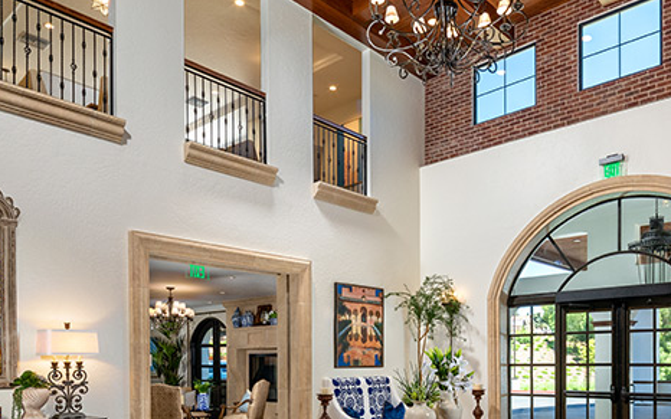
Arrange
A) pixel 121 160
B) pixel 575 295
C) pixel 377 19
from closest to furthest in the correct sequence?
pixel 377 19 < pixel 121 160 < pixel 575 295

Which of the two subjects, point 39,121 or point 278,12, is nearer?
point 39,121

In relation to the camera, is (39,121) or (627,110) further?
(627,110)

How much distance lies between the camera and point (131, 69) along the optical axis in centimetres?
716

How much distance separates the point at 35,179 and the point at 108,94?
3.94 feet

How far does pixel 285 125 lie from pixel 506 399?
4706 mm

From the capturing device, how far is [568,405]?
27.7 ft

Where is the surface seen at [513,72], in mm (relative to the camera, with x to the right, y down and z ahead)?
(2568, -1974, 9662)

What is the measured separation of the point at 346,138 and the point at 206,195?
2677 millimetres

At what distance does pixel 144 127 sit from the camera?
23.7 ft

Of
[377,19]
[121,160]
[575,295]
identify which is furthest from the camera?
[575,295]

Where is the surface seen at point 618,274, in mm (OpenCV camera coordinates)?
(3513, 803, 8125)

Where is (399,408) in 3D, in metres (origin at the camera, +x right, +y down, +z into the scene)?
(0.83, 2.55, 8.66)

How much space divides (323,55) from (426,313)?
443 cm

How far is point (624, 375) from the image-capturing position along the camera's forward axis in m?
7.91

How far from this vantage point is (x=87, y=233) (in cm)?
663

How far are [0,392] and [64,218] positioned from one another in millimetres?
1557

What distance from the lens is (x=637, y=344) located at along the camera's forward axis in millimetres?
7853

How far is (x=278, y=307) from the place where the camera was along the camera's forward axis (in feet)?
28.9

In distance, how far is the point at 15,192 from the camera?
6.21m

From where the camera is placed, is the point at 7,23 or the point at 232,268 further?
the point at 7,23

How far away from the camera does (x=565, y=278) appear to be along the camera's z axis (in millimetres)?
8731

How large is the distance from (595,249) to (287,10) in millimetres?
4963
